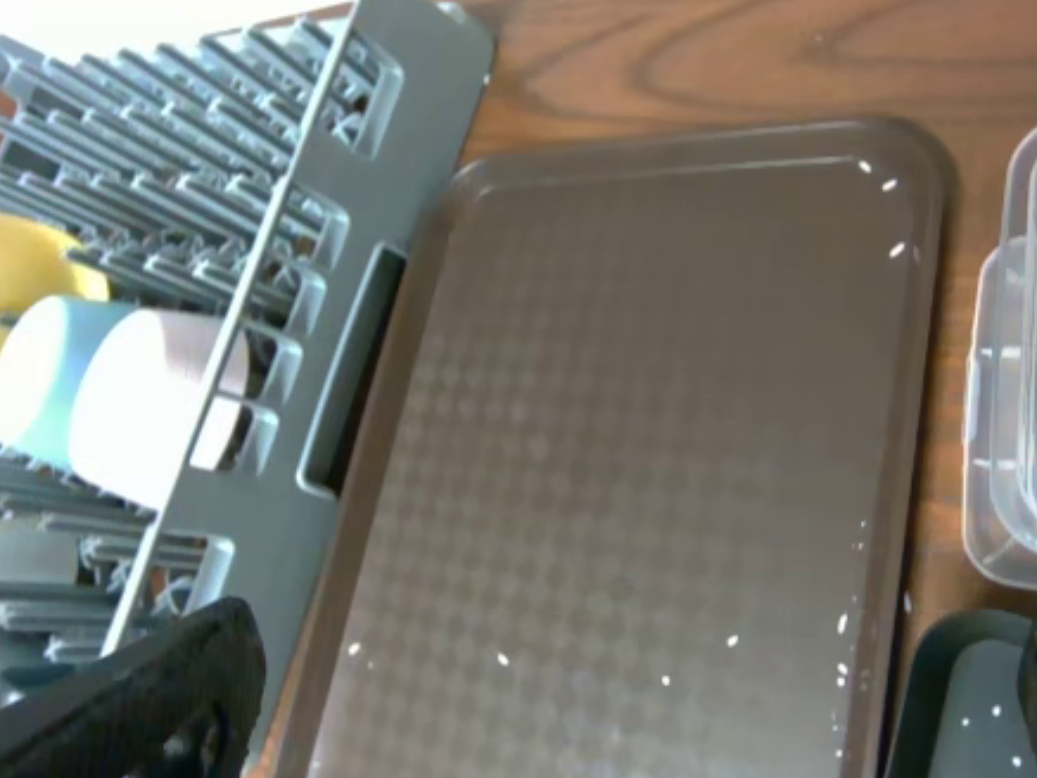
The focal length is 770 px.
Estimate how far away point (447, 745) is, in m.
0.373
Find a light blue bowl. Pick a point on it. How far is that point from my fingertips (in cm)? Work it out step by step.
Where the fingertips would meet: pixel (630, 670), depth ≈ 9.5 cm
Light blue bowl: pixel (60, 330), depth ≈ 46.4 cm
Ahead = object depth - fingertip depth = 46.4 - 9.5 = 36.9 cm
Right of the fingertips ≈ -34.7 cm
Down from the fingertips ≈ -7.0 cm
Straight-line distance = sqrt(ahead^2 + right^2 + down^2) = sqrt(36.9^2 + (-34.7)^2 + (-7.0)^2) = 51.1 cm
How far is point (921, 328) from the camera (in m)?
0.324
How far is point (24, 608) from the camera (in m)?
0.489
